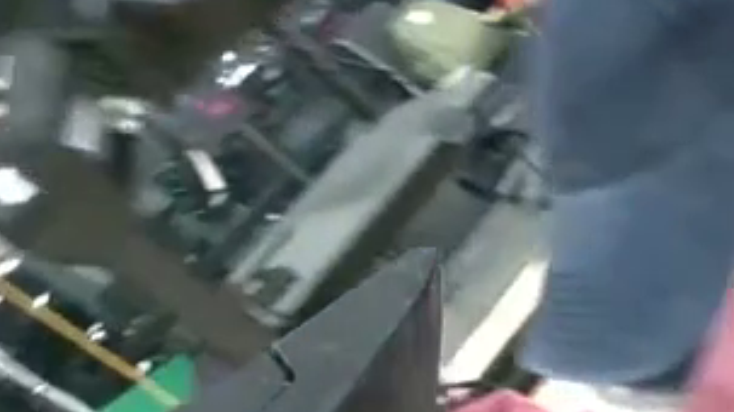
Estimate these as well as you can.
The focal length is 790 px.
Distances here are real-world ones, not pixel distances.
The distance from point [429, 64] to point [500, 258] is 0.92 m.
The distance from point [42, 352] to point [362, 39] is 1.73 m.
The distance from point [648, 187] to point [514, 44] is 3.19 m.
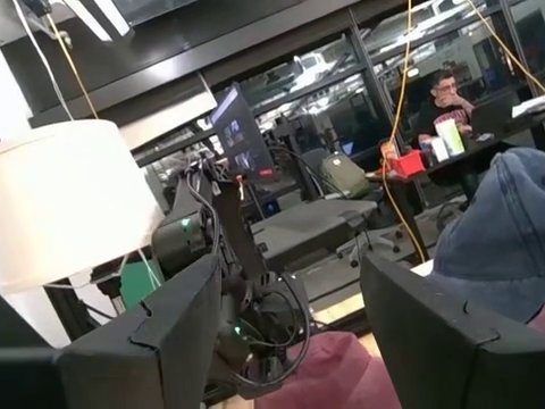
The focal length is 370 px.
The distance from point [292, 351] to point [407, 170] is 2.39 m.
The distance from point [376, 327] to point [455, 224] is 0.34 m.
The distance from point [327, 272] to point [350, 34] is 2.44 m.
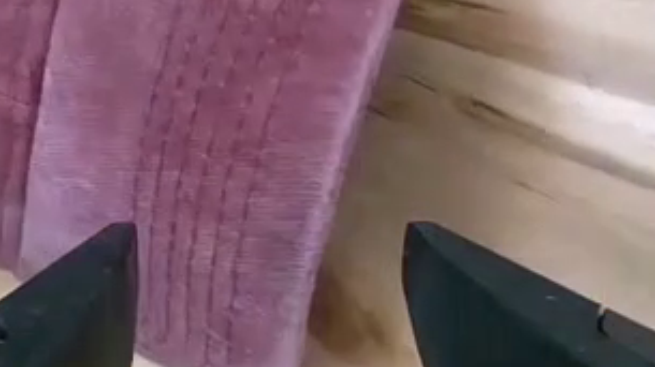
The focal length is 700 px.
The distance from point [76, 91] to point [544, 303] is 0.11 m.
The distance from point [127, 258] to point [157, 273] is 0.05 m.
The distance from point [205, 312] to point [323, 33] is 0.06 m.
